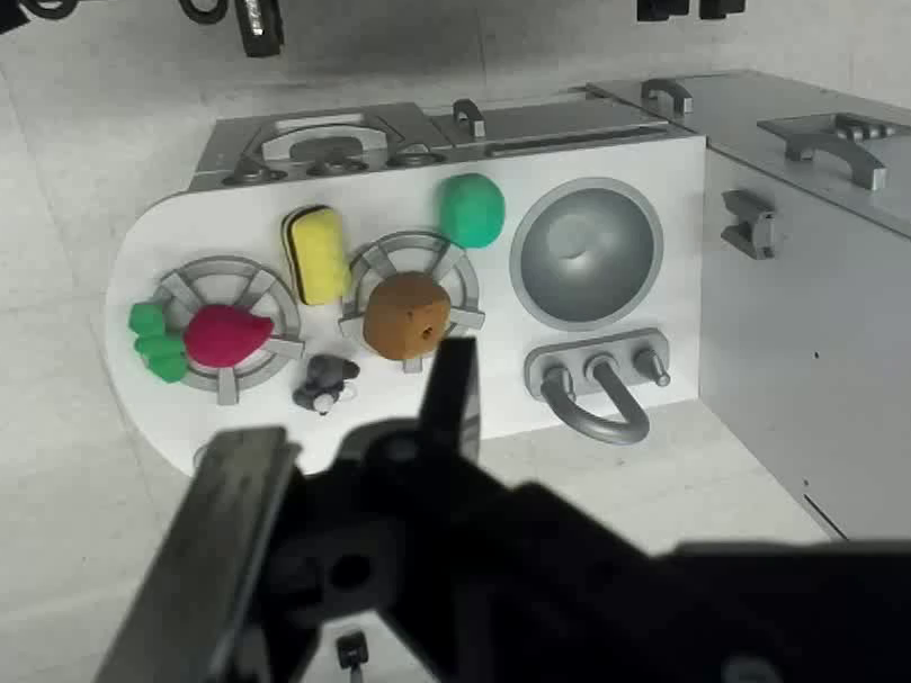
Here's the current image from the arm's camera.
the green plushie @ x=472, y=210 - width: 6.4cm
the brown plushie @ x=405, y=314 - width: 8.1cm
the grey round sink @ x=587, y=261 - width: 16.1cm
the tall white cabinet @ x=829, y=324 vs the grey round sink @ x=587, y=261 closest: the tall white cabinet
the green plushie @ x=472, y=210 ↔ the tall white cabinet @ x=829, y=324 distance: 33.0cm
